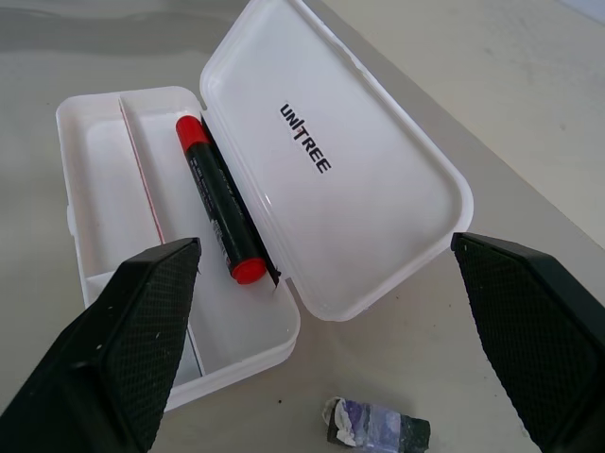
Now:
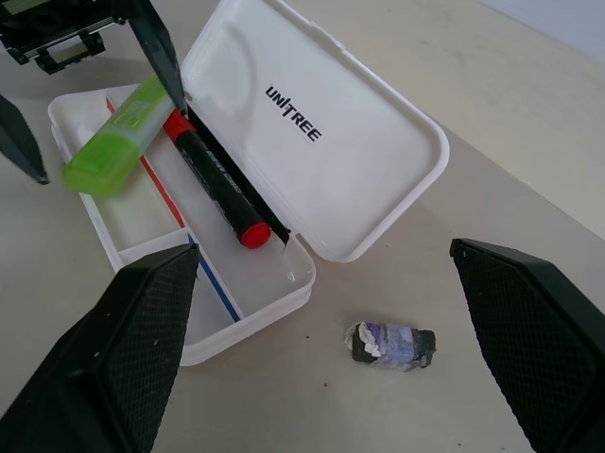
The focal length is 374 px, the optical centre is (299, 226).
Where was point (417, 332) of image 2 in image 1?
[408, 421]
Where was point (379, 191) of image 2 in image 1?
[385, 245]
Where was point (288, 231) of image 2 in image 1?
[278, 274]
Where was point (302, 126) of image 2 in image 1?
[311, 154]
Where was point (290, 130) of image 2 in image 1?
[300, 157]
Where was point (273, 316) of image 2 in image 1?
[243, 373]
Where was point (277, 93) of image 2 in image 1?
[291, 113]
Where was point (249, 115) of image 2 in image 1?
[259, 134]
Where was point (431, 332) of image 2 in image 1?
[426, 423]
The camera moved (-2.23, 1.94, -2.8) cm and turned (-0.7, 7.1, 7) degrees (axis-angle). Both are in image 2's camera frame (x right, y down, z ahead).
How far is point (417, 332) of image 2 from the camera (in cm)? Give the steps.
Same point in image 1: (408, 421)
Lens distortion: small
Without the rotation = (408, 421) rotated by (0.7, -7.1, -7) degrees = (380, 398)
Shift in y = 398 - 332 = 66 px
Pixels from centre = 398 - 226 = 172 px
Depth = (focal length * move down - pixels from centre * move ahead) / shift = (374 * 1.94 - 172 * (-2.8)) / 66 = (725.56 - (-481.6)) / 66 = 1207.16 / 66 = 18.3 cm
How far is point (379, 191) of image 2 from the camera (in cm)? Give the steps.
Same point in image 1: (385, 245)
Lens distortion: small
Without the rotation = (385, 245) rotated by (0.7, -7.1, -7) degrees = (339, 232)
Shift in y = 232 - 191 = 41 px
Pixels from centre = 232 - 226 = 6 px
Depth = (focal length * move down - pixels from centre * move ahead) / shift = (374 * 1.94 - 6 * (-2.8)) / 41 = (725.56 - (-16.8)) / 41 = 742.36 / 41 = 18.1 cm
